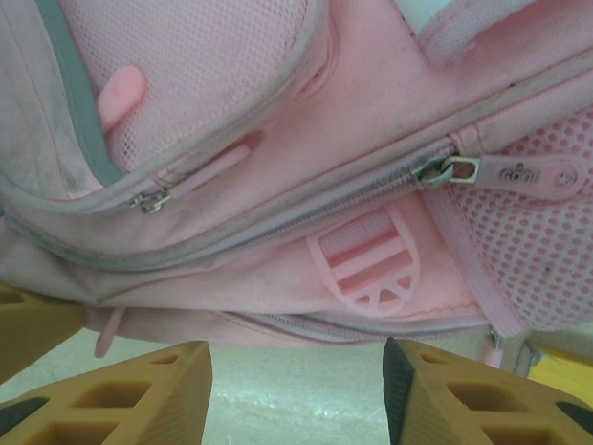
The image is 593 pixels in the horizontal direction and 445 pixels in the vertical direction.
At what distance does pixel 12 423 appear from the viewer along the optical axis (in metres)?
0.058

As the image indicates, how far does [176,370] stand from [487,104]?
0.335 feet

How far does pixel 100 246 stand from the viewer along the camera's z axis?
150mm

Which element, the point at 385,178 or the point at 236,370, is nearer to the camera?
the point at 385,178

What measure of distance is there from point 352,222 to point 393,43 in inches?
2.21

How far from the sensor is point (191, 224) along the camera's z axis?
13.6 cm

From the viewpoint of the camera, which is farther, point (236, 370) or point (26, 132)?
point (236, 370)

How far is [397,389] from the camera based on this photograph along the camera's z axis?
84mm

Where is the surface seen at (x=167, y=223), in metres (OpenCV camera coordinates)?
(-0.047, 0.000, 0.139)

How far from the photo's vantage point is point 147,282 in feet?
0.497

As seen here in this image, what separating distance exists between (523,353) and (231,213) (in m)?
0.122

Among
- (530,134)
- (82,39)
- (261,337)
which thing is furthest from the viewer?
(261,337)

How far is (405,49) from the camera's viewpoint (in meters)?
0.106

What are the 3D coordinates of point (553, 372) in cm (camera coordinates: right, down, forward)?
(9.0, 5.2, 13.1)

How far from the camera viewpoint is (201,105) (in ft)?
0.389

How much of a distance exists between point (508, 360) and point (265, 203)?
0.112 meters

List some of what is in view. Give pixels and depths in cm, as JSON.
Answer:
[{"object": "pink rubber puller", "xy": [529, 175], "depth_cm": 10.8}]

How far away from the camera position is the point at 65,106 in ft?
0.432
